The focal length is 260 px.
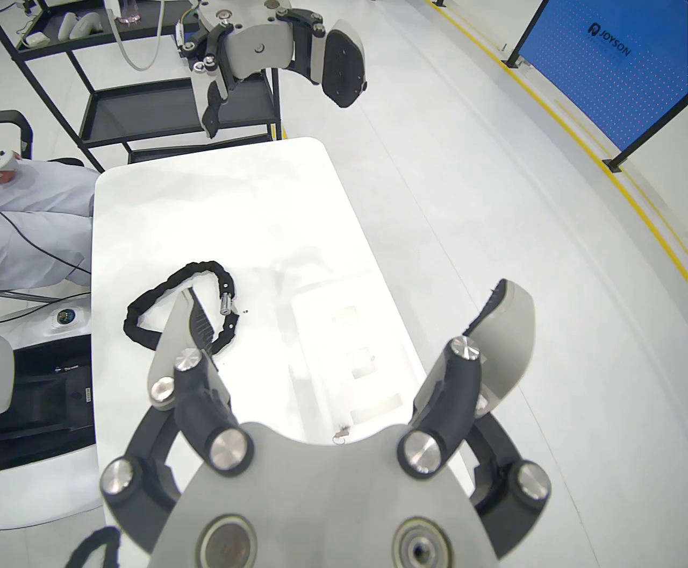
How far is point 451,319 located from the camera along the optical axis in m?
1.201

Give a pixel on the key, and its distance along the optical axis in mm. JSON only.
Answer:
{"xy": [341, 433], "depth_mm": 418}

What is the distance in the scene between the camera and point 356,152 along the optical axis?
1.613 meters

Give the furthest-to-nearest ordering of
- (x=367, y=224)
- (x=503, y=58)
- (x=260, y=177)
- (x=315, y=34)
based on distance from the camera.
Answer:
(x=503, y=58)
(x=367, y=224)
(x=260, y=177)
(x=315, y=34)

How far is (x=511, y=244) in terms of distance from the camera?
4.728ft

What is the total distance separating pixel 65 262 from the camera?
0.629m

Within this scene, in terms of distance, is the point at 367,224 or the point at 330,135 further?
the point at 330,135

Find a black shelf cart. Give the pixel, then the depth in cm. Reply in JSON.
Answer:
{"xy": [134, 108], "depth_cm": 101.5}

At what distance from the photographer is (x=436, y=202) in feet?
4.950

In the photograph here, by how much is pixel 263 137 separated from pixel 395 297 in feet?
3.328

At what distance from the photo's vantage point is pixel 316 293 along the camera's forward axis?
0.512 meters

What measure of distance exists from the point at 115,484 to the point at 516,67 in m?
3.800

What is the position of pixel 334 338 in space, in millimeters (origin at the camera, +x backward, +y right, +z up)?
(-484, -3, -126)

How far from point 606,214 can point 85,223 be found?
9.325ft

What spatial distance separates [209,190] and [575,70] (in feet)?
10.300

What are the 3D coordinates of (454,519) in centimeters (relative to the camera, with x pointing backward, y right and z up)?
(-4.8, 2.5, -5.1)

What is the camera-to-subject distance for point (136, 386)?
17.27 inches

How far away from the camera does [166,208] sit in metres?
0.591

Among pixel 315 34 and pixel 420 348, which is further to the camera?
pixel 420 348
